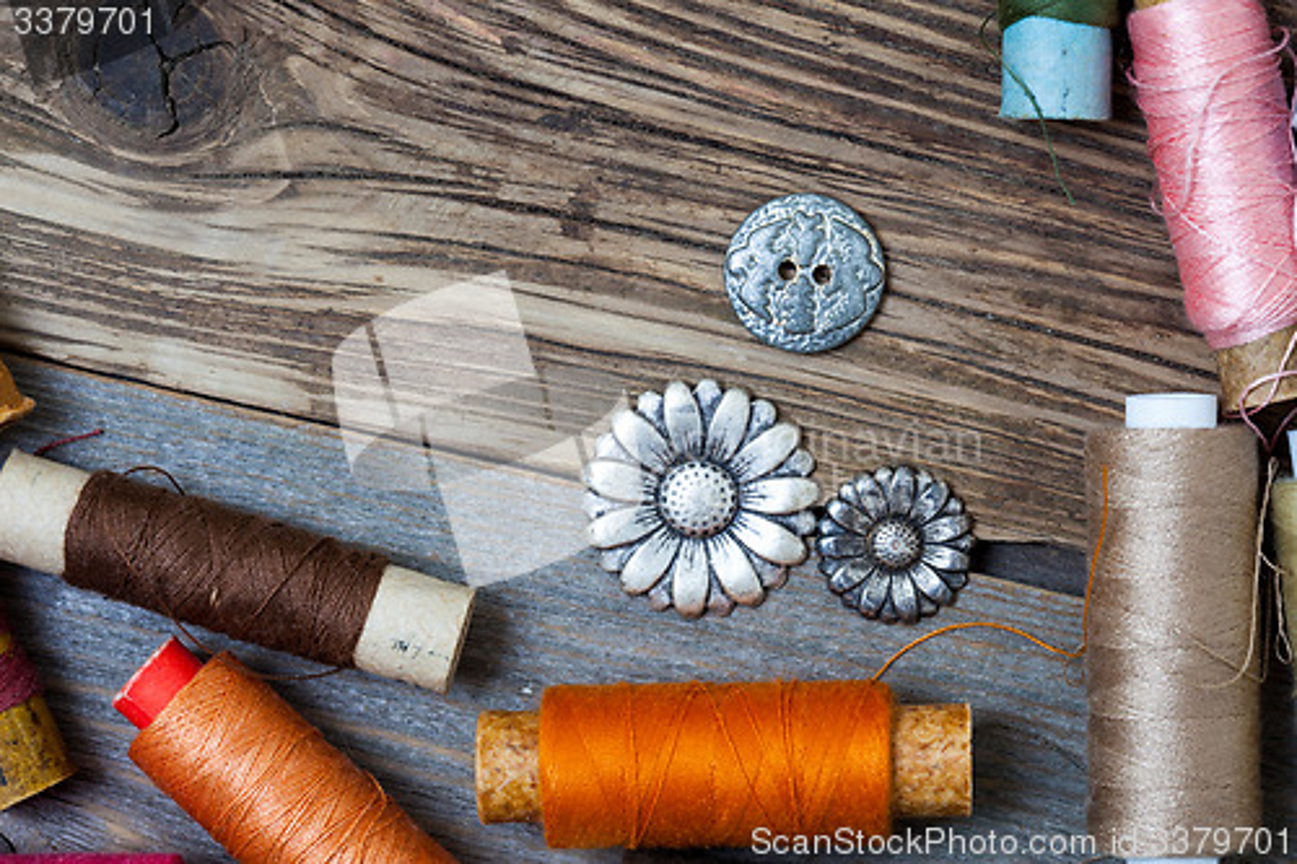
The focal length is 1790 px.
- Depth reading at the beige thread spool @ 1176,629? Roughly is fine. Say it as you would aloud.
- Twenty-three centimetres.
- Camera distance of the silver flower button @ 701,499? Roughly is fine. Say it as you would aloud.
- Twenty-four centimetres.
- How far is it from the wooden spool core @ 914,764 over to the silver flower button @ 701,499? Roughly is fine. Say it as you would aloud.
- Four centimetres.
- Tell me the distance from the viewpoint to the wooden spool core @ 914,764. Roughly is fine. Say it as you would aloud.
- Twenty-three centimetres.
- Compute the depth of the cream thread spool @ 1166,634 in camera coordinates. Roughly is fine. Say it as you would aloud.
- Twenty-three centimetres.
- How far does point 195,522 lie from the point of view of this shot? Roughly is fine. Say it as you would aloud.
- Twenty-three centimetres.
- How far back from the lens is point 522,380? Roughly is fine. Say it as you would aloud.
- Twenty-four centimetres.
